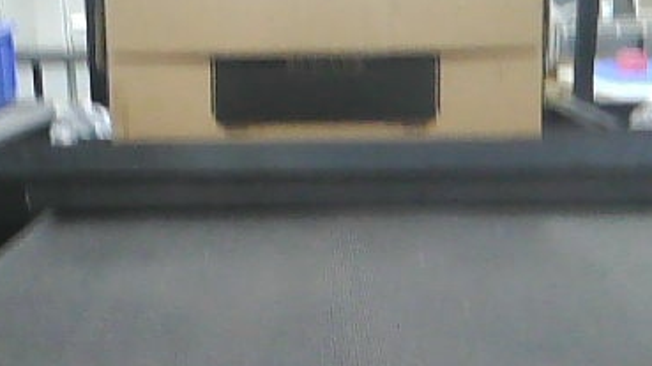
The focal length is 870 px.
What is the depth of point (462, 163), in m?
0.883
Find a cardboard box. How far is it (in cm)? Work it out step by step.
Position in the image: (310, 4)
Endpoints: (108, 41), (541, 30)
Apparent span = √((541 - 108)² + (41 - 30)²) = 433 px
Real span ≈ 45.2 cm
Distance = focal length × real span / apparent span = 870 × 45.2 / 433 = 90.8 cm
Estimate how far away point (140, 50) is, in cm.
89.7
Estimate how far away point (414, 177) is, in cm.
90.3
